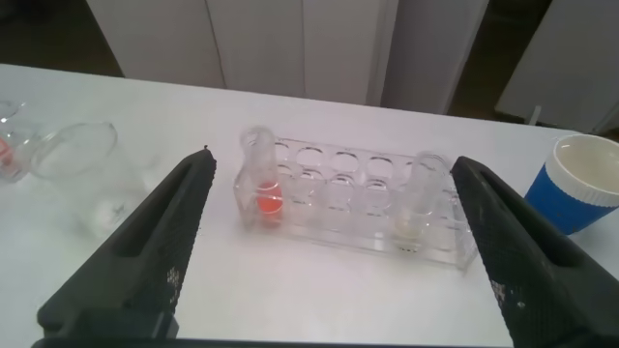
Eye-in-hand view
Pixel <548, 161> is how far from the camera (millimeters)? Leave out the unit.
301
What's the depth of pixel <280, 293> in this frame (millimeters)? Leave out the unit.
305
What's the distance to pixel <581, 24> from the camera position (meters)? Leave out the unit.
1.122
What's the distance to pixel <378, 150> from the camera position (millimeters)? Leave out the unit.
426
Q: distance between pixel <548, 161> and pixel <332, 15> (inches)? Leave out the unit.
34.7
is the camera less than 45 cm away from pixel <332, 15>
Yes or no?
No.
